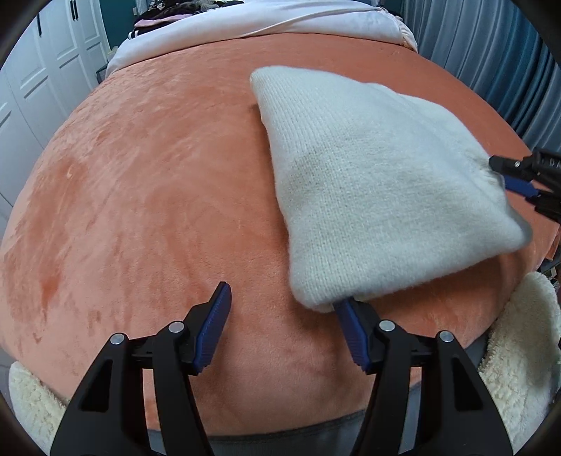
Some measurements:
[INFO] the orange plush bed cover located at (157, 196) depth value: 19 cm.
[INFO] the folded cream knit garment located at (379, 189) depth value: 11 cm.
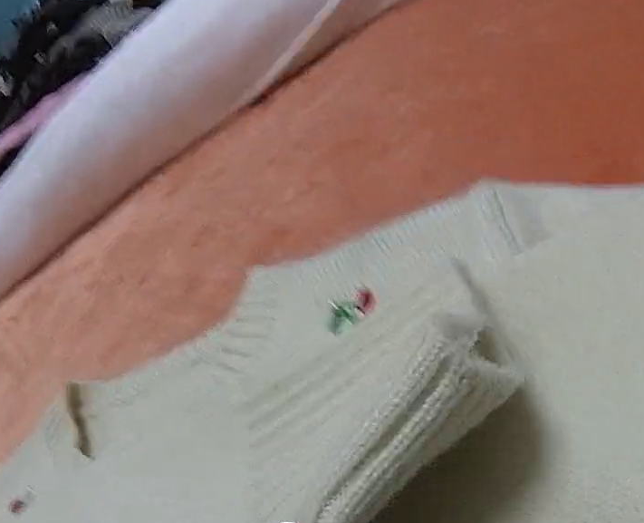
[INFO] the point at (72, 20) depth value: 94 cm.
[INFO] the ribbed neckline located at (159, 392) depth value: 28 cm.
